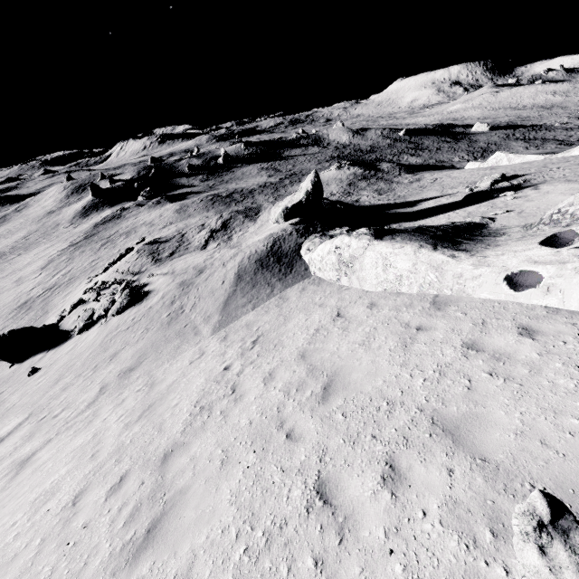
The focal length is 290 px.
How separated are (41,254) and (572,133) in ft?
402

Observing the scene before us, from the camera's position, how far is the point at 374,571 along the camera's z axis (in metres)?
3.34

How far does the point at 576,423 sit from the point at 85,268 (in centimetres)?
4274

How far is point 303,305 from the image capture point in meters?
11.7

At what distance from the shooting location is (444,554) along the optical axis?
3.22 meters

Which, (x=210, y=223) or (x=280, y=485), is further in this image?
(x=210, y=223)

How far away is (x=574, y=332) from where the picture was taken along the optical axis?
17.8 feet

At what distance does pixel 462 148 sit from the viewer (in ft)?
249

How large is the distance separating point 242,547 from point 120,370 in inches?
406

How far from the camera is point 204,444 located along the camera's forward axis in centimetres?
657

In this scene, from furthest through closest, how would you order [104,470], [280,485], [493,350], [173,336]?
[173,336] > [104,470] > [493,350] > [280,485]

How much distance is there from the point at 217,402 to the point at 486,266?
8.22 m

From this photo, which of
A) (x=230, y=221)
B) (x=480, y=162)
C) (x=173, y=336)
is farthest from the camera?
(x=480, y=162)

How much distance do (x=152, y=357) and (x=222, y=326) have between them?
318 centimetres

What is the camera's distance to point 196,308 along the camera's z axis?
14648mm

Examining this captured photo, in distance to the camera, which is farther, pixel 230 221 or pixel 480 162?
pixel 480 162

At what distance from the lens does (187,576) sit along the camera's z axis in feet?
13.6

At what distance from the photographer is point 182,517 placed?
16.6ft

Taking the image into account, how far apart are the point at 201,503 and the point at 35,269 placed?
5188 cm

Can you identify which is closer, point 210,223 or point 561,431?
point 561,431

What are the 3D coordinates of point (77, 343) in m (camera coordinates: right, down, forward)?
(-12.62, 3.20, 17.22)

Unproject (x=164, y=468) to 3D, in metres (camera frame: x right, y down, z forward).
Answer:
(-2.76, 3.94, 6.39)

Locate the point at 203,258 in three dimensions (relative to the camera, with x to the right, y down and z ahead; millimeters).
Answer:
(-6612, -2389, 22156)
